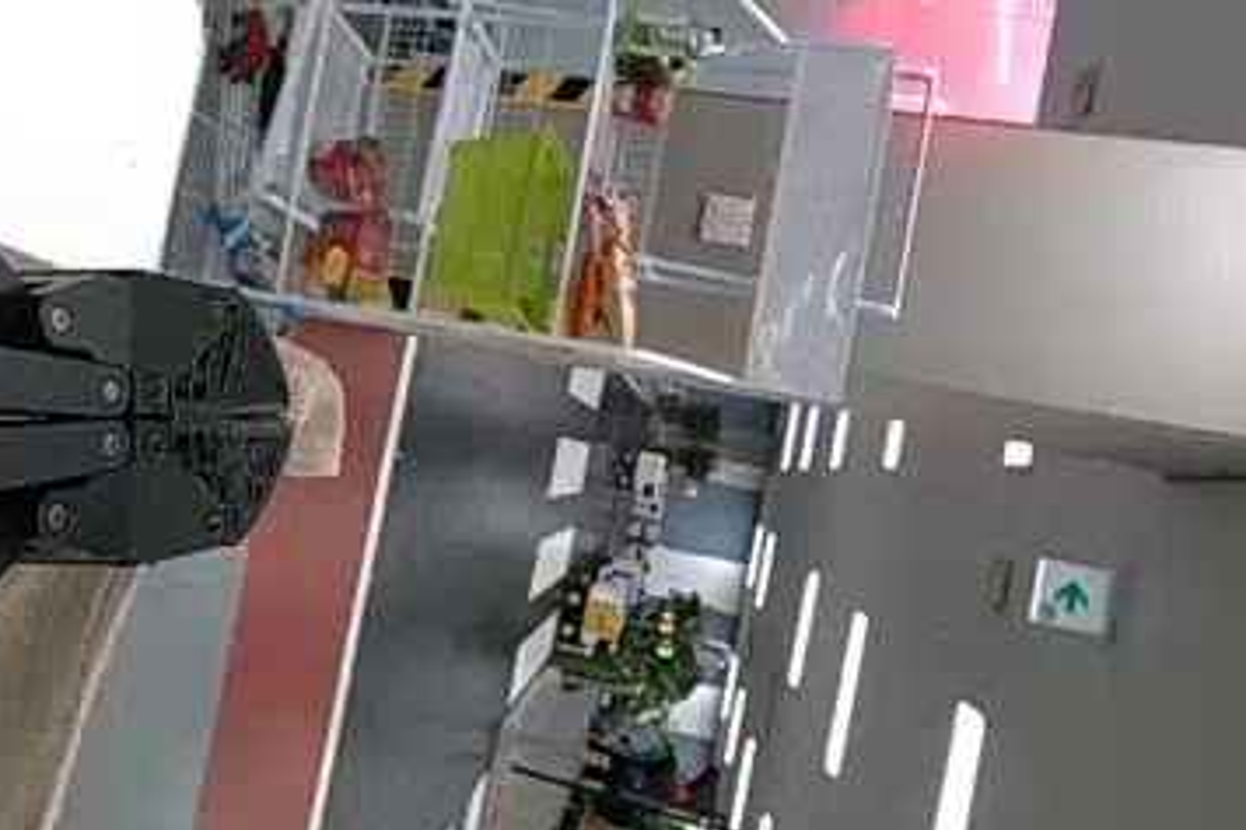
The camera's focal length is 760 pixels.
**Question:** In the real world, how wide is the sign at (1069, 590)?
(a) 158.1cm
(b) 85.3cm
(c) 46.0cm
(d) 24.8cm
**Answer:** d

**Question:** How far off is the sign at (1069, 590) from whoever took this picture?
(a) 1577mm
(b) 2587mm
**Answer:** b

